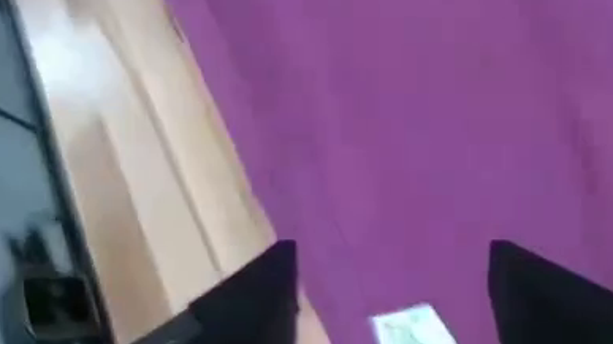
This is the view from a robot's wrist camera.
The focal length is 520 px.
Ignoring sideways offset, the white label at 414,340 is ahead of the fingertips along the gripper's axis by ten centimetres.
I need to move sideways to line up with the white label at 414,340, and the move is two centimetres to the right.
